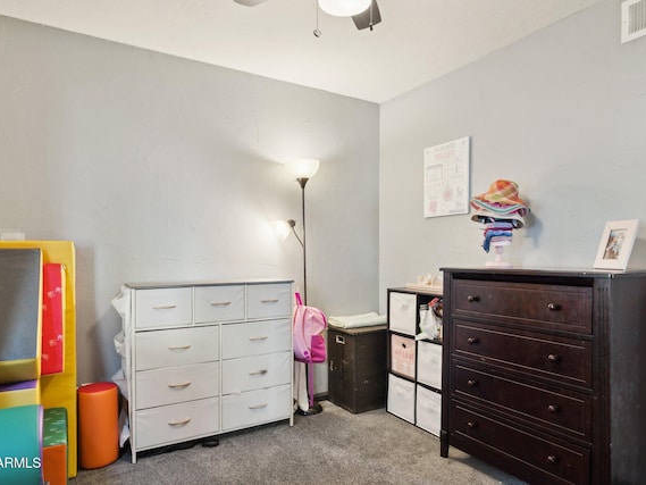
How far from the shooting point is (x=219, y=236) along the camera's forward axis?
306 cm

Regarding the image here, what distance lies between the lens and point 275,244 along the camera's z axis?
10.8 ft

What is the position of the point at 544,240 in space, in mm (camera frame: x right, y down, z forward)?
(1240, -13, 2502)

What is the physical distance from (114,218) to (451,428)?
230 centimetres

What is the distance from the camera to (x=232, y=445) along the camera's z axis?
2605mm

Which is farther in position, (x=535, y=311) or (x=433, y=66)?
(x=433, y=66)

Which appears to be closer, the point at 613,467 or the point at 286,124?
the point at 613,467

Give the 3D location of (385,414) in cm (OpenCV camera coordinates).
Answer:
(44, 120, 313)

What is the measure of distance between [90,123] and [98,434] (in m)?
1.76

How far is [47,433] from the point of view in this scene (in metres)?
2.02

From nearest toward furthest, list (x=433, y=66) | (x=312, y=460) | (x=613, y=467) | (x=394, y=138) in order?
1. (x=613, y=467)
2. (x=312, y=460)
3. (x=433, y=66)
4. (x=394, y=138)

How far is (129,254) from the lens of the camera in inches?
109

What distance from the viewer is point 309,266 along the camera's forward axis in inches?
135

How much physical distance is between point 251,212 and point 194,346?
106 centimetres

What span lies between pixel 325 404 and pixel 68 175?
2306 mm

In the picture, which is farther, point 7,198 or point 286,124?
point 286,124

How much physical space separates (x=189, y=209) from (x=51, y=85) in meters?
1.03

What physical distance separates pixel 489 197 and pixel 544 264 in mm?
489

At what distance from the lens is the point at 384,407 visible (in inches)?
128

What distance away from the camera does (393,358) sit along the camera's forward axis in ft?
10.3

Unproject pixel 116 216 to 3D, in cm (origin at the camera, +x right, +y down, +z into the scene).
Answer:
(-126, -16, 272)

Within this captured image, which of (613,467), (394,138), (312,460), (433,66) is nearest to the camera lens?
(613,467)

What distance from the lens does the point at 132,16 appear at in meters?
2.41
